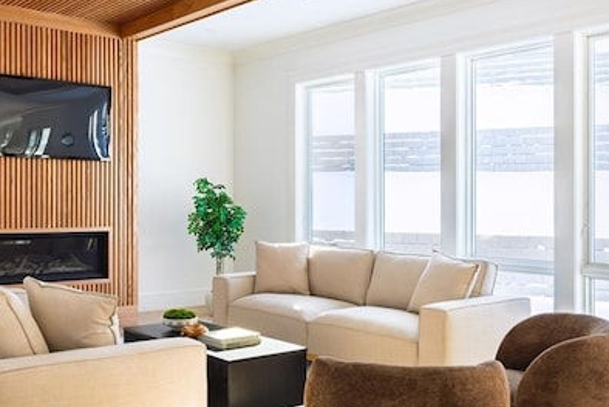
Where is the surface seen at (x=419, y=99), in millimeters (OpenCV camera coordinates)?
(1026, -930, 6527)

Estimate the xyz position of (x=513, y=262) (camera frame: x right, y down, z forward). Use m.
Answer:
(1.64, 0.46, 5.76)

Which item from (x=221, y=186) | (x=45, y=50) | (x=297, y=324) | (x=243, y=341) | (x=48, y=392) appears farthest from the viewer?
(x=221, y=186)

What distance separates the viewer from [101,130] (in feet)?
20.9

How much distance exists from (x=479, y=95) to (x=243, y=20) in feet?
7.57

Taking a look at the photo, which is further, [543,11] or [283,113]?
[283,113]

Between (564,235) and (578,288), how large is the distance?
1.27ft

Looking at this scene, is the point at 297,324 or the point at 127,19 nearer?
the point at 297,324

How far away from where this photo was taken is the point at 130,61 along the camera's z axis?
6616mm

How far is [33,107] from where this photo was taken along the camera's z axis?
5.94 meters

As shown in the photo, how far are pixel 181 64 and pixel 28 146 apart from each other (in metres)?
2.34

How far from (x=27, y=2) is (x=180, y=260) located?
3.22 metres

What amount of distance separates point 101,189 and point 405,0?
316 centimetres

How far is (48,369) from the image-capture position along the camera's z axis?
2.50 metres

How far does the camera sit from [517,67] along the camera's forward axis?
228 inches

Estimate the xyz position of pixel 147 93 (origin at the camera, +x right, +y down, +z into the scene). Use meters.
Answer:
(-1.67, -1.17, 7.50)

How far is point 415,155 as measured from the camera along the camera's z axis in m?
6.55

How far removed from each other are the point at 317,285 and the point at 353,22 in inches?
103

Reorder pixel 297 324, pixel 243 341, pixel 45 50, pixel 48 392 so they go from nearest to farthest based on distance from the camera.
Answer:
1. pixel 48 392
2. pixel 243 341
3. pixel 297 324
4. pixel 45 50

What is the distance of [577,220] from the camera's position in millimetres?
5280

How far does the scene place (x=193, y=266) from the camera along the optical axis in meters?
7.88

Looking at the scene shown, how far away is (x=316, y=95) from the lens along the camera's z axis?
7.55 m

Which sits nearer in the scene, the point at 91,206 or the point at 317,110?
the point at 91,206
